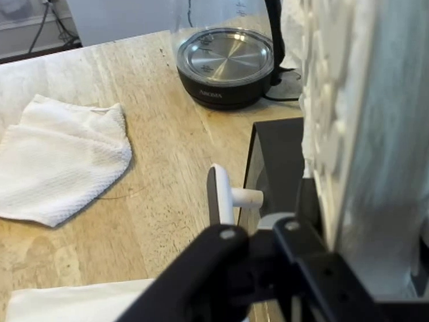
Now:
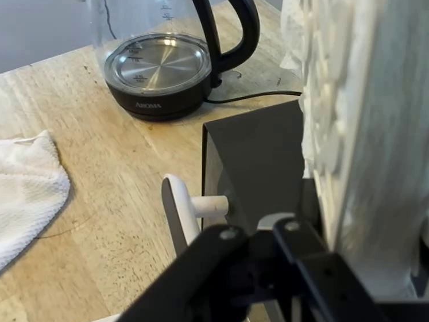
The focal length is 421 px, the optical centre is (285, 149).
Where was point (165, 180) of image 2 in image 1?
[212, 168]
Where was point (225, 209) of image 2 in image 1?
[260, 203]
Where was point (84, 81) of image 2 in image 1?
[158, 63]
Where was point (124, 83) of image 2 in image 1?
[193, 71]
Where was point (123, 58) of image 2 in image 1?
[195, 47]
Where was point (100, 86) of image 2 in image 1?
[171, 69]
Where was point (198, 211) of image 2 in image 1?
[236, 201]
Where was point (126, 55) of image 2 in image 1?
[198, 45]
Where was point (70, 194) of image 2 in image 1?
[131, 164]
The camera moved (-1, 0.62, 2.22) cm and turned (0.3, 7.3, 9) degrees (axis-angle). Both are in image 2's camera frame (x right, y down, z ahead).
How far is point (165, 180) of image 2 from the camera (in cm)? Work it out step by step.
In image 1: (212, 168)
Lens distortion: small
Without the rotation = (212, 168) rotated by (-0.3, -7.3, -9) degrees = (160, 187)
Disparity in y = 187 - 180 = 7 px, too small to triangulate
Depth by eye: about 24.9 cm
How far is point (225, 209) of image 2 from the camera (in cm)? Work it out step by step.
In image 1: (260, 203)
Lens distortion: small
Without the rotation = (260, 203) rotated by (-0.3, -7.3, -9) degrees = (215, 214)
Disparity in x = 215 - 225 = -10 px
Pixels from centre = 215 - 285 = -70 px
Depth = (focal length * move right - pixels from centre * move ahead) / disparity = (421 * (-1) - (-70) * 2.22) / (-10) = (-421 - (-155.4)) / (-10) = -265.6 / (-10) = 26.6 cm
